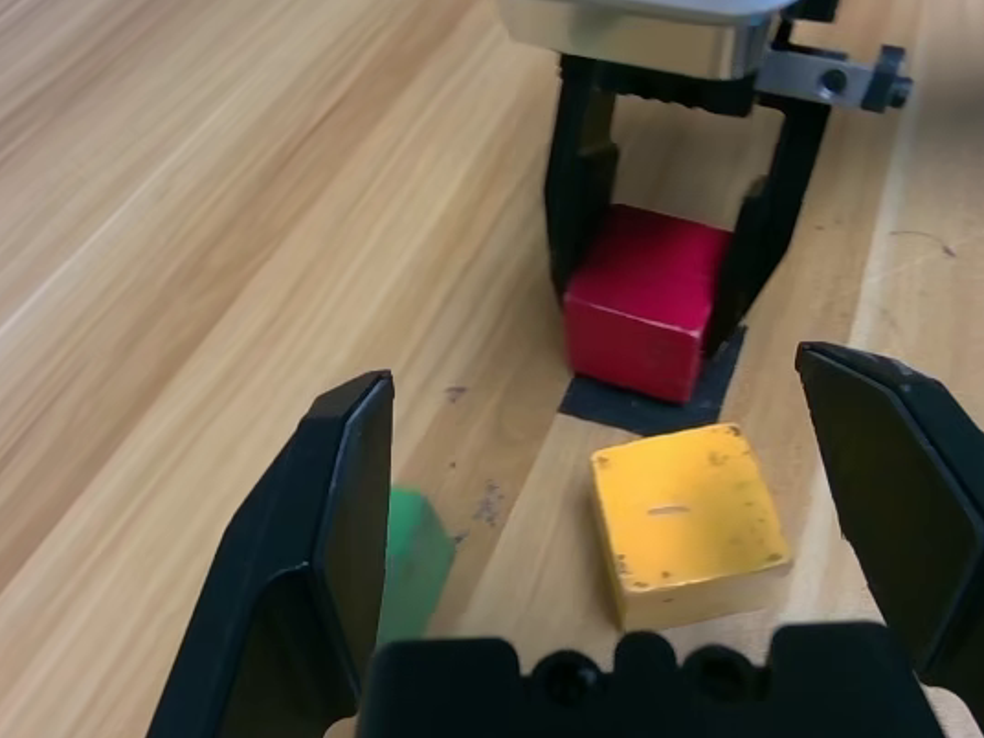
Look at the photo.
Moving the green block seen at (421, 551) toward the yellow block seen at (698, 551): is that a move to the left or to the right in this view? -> right
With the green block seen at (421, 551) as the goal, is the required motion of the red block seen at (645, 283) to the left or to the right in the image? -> left
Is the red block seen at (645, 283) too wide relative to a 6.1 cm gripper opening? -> No
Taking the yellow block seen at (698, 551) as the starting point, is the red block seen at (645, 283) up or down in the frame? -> up
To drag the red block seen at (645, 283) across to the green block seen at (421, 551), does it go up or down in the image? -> down
